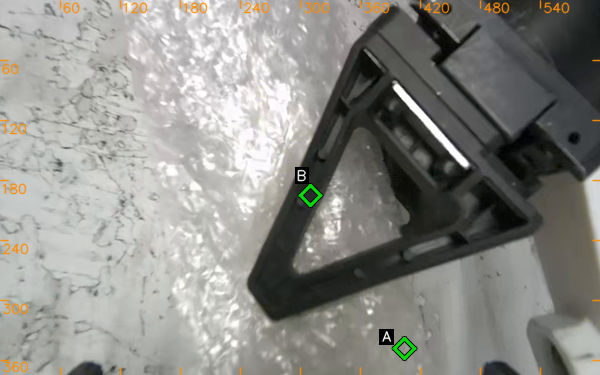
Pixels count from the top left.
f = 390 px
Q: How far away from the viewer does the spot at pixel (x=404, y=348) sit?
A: Around 22.1 cm.
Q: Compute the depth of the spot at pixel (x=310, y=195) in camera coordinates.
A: Around 12.9 cm.
